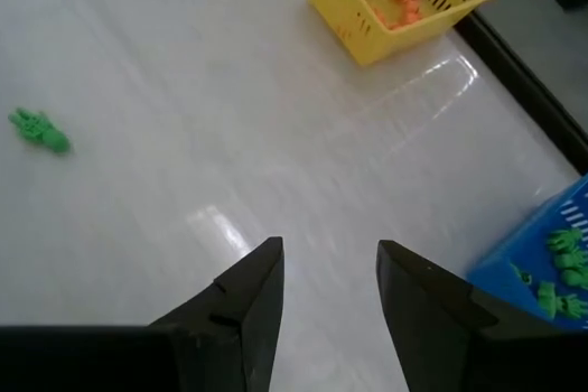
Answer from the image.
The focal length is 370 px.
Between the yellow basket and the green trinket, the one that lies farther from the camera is the yellow basket.
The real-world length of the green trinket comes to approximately 3.7 cm.
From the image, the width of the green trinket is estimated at 1.9 cm.
